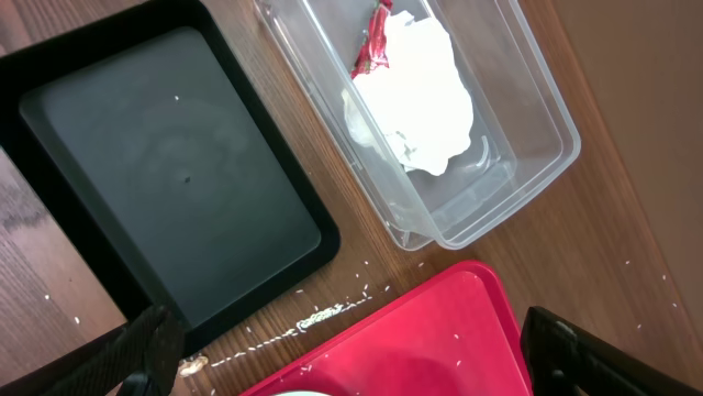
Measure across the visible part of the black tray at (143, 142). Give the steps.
True span ≈ 27.7 cm
Opposite edges: (76, 31), (246, 316)
Span in pixels = √((246 - 76)² + (316 - 31)²) = 332 px
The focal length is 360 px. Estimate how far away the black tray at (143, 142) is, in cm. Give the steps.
Depth = focal length × true span / span in pixels = 360 × 27.7 / 332 = 30.0 cm
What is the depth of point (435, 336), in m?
0.406
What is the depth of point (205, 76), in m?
0.338
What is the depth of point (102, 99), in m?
0.312
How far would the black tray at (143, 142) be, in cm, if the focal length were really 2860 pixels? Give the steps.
Depth = focal length × true span / span in pixels = 2860 × 27.7 / 332 = 238.6 cm
